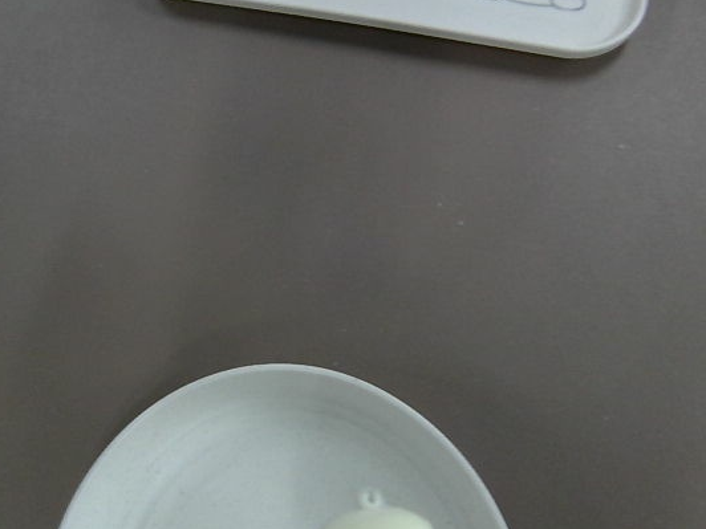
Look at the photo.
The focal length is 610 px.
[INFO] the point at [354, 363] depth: 12 in.
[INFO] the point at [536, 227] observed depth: 12 in.
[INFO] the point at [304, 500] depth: 11 in.
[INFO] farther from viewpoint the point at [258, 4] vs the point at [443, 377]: The point at [258, 4].
